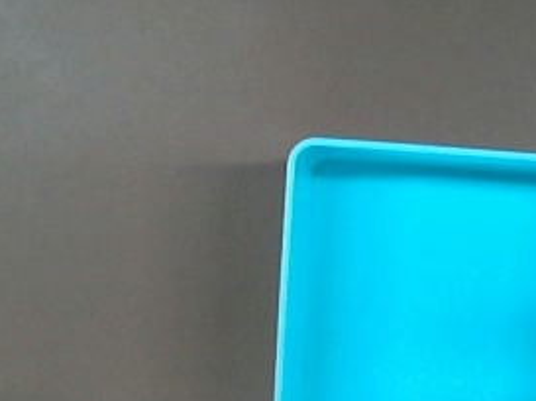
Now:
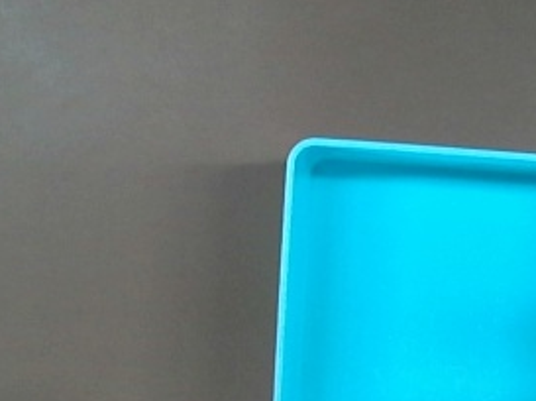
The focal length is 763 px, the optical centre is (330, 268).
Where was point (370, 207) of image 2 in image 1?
[370, 207]
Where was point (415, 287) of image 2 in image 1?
[416, 287]
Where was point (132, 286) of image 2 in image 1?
[133, 285]
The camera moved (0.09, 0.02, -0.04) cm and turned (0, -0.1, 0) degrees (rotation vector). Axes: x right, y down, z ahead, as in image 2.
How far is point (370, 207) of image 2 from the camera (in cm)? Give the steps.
Same point in image 1: (370, 207)
Lens distortion: small
Without the rotation = (370, 207) rotated by (0, 0.1, 0) degrees = (371, 207)
Shift in x = 371 - 370 = 1 px, too small to triangulate
Estimated depth ~ 51.8 cm
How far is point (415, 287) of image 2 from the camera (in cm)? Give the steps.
Same point in image 1: (416, 287)
Lens distortion: small
Without the rotation = (416, 287) rotated by (0, 0.1, 0) degrees = (417, 287)
Shift in x = 417 - 415 = 2 px, too small to triangulate
Estimated depth ~ 52.5 cm
